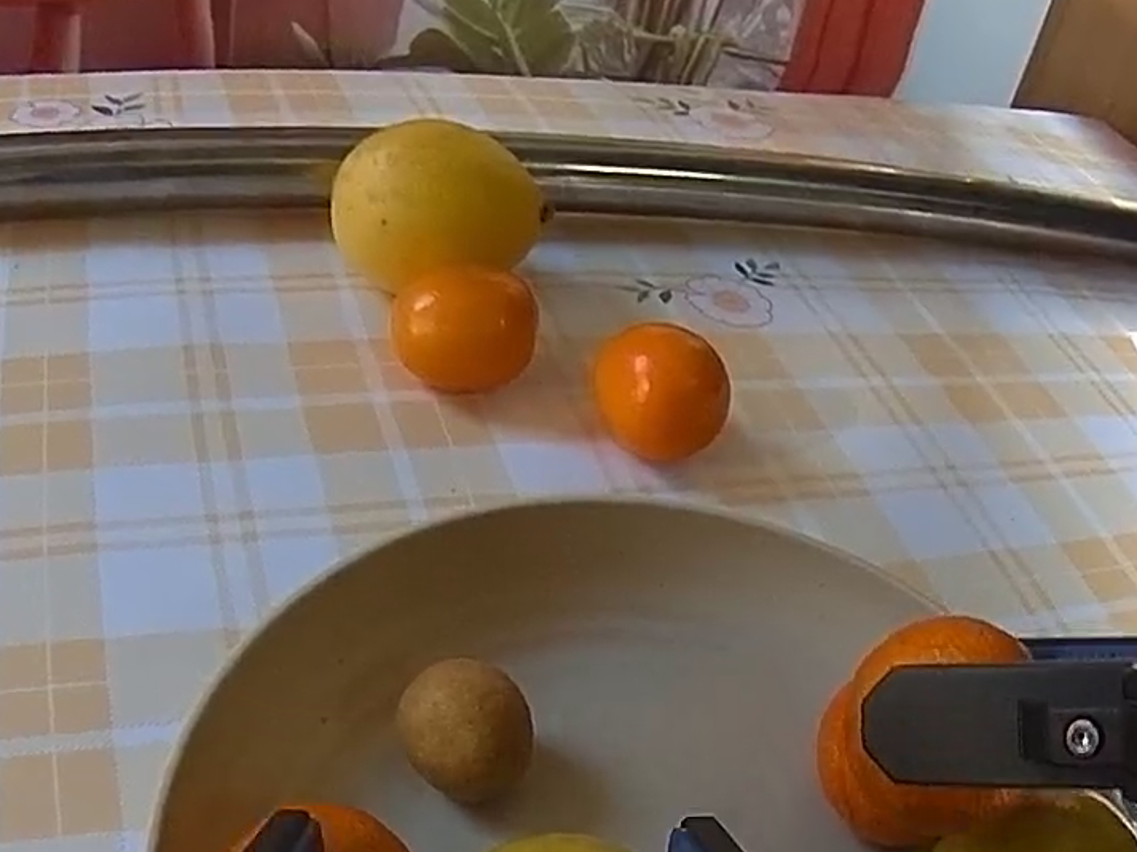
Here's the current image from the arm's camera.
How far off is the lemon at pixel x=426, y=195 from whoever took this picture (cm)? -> I'd say 32.3 centimeters.
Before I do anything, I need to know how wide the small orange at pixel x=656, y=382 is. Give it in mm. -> It's about 35 millimeters across.
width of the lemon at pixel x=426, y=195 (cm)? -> Probably around 6.0 centimeters.
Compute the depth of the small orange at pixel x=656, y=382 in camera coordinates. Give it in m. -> 0.304 meters from the camera.
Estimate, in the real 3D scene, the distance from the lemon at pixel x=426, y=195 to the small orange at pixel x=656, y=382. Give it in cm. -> Close to 8.4 centimeters.
